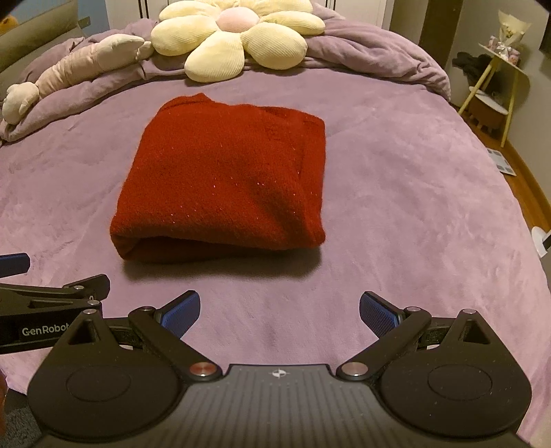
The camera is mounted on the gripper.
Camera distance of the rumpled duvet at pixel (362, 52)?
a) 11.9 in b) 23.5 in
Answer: b)
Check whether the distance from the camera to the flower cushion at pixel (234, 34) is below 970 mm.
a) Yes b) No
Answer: a)
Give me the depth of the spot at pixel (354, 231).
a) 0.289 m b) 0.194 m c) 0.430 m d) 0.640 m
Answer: a)
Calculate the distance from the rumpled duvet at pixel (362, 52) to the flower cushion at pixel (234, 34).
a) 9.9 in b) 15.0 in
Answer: b)
